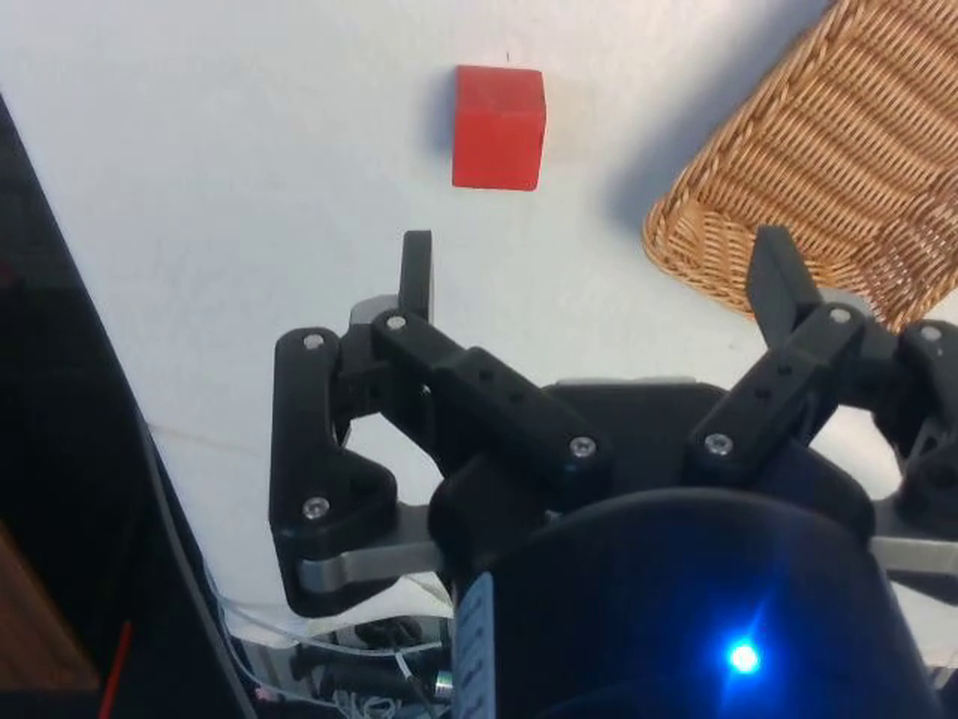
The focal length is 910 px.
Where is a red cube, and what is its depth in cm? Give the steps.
Location: (497, 126)
Edges: (497, 190), (501, 70)
Size in the image = sqrt((501 - 497)**2 + (190 - 70)**2) = 120 px
Real size ~ 6.6 cm
Distance from the camera = focal length * real size / size in the image = 910 * 6.6 / 120 = 50.0 cm
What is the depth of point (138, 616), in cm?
119.6
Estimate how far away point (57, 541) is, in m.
1.264
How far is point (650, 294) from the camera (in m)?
0.643
